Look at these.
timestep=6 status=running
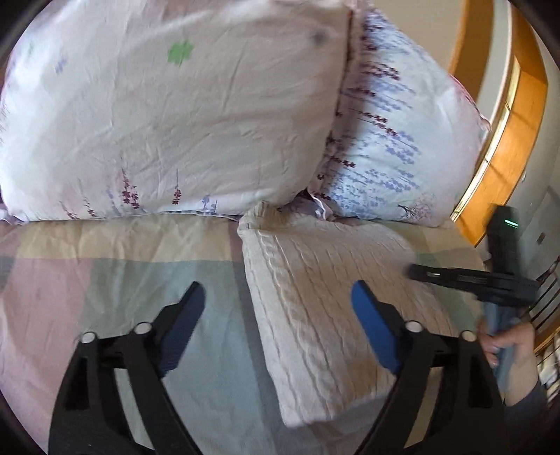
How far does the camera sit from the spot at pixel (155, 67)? The camera sees the spot at pixel (155, 67) at a depth of 11.5 centimeters.
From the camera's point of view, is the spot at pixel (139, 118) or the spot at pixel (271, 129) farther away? Seen from the camera, of the spot at pixel (271, 129) and the spot at pixel (139, 118) the further one is the spot at pixel (271, 129).
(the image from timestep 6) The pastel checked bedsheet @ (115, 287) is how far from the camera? From where the picture was taken, the pastel checked bedsheet @ (115, 287) is about 17.1 centimeters away.
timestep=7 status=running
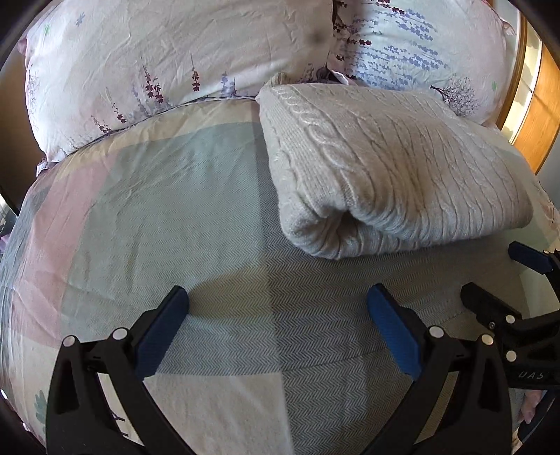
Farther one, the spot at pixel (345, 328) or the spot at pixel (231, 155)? Of the spot at pixel (345, 328) and the spot at pixel (231, 155), the more distant from the viewpoint is the spot at pixel (231, 155).
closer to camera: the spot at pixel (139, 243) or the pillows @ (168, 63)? In the comparison between the spot at pixel (139, 243) and the pillows @ (168, 63), the closer to the camera is the spot at pixel (139, 243).
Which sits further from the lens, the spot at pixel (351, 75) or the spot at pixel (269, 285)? Of the spot at pixel (269, 285) and the spot at pixel (351, 75), the camera is farther from the spot at pixel (351, 75).
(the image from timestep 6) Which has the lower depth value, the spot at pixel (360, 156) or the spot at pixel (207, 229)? Looking at the spot at pixel (360, 156) and the spot at pixel (207, 229), the camera sits closer to the spot at pixel (207, 229).
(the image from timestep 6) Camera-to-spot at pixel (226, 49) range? Relative to the camera, the spot at pixel (226, 49) sits at a depth of 12.9 centimeters.
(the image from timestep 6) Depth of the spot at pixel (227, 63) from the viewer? The spot at pixel (227, 63) lies at roughly 13.9 centimeters from the camera.
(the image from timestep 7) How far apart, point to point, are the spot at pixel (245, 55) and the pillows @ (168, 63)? The 3D distance between the spot at pixel (245, 55) and the pillows @ (168, 63) comes to 9.6 centimeters.
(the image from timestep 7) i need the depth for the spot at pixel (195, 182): Seen from the camera, the spot at pixel (195, 182) lies at a depth of 16.5 centimeters.
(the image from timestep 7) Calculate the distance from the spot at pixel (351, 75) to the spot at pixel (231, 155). The vector from the spot at pixel (351, 75) to the spot at pixel (231, 155) has a length of 25.1 centimeters.
